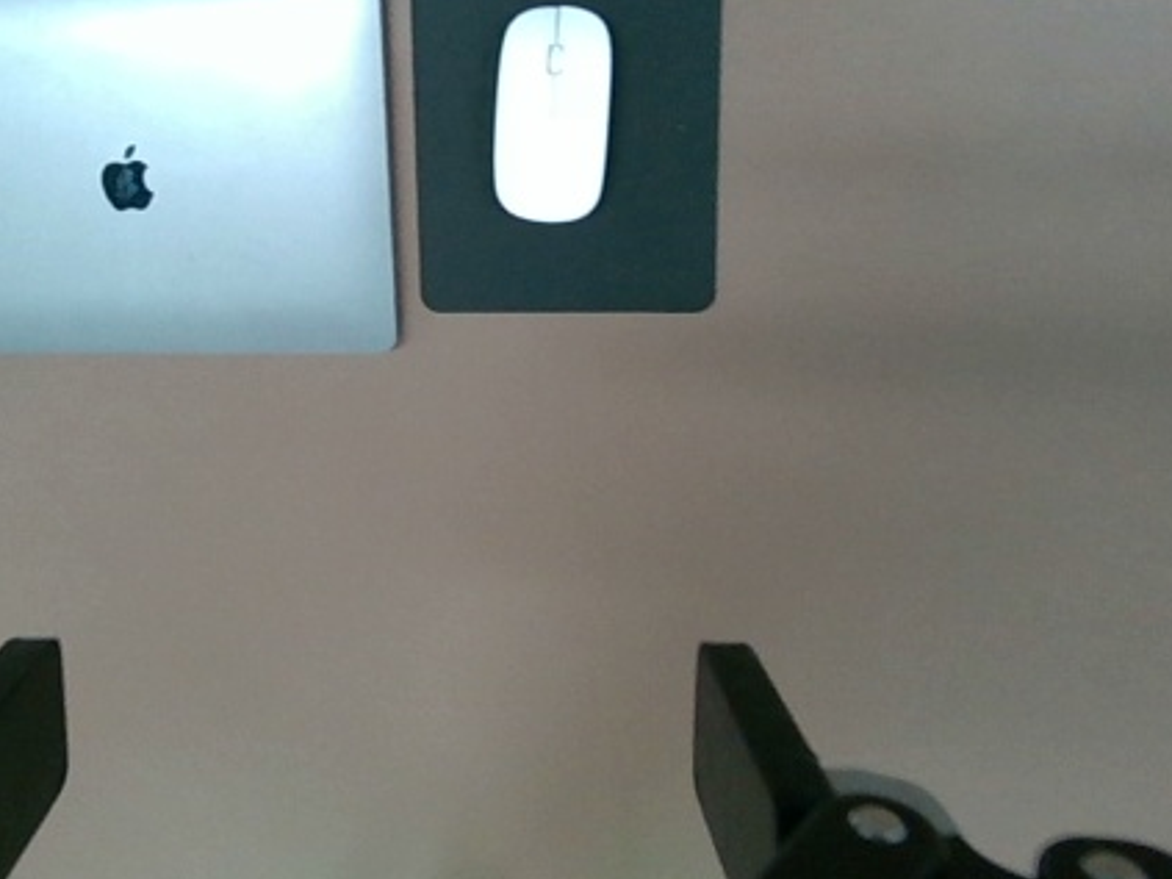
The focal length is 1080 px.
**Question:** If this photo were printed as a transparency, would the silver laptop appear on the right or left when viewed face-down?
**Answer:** right

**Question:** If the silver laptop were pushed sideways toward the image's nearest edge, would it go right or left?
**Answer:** left

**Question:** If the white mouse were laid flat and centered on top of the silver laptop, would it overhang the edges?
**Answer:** no

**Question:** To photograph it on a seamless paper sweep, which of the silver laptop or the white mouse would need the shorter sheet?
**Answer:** the white mouse

